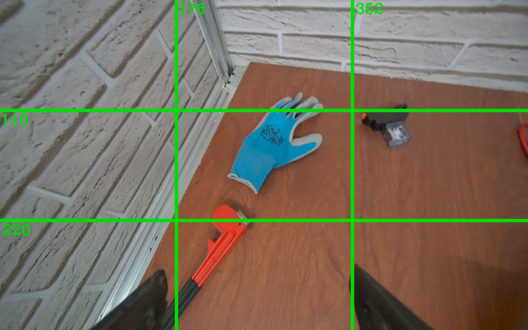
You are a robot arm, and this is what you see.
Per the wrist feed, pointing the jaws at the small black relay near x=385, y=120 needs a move up.
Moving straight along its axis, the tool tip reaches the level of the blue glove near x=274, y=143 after 27.3 cm.
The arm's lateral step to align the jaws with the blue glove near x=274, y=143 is 2.6 cm to the right.
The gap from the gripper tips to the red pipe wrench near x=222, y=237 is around 20.3 cm.
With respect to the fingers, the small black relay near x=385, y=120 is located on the right.
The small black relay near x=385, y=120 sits 32.8 cm from the camera.
